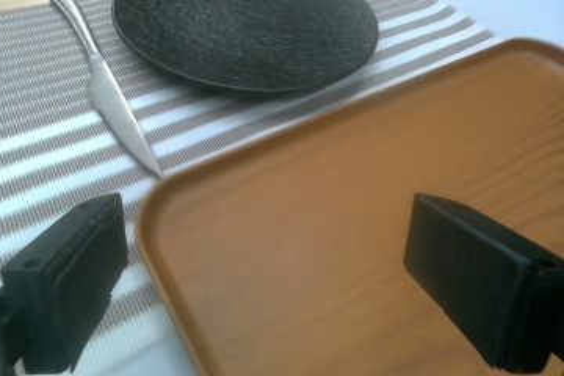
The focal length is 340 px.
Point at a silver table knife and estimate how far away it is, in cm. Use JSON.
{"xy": [105, 97], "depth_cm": 22.7}
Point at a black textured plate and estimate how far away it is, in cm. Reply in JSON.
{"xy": [270, 46], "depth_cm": 26.0}
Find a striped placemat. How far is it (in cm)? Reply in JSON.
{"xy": [32, 157], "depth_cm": 19.6}
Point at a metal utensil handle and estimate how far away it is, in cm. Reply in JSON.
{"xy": [85, 33], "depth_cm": 26.2}
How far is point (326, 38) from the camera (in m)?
0.271
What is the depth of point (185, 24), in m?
0.266
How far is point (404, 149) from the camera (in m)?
0.221
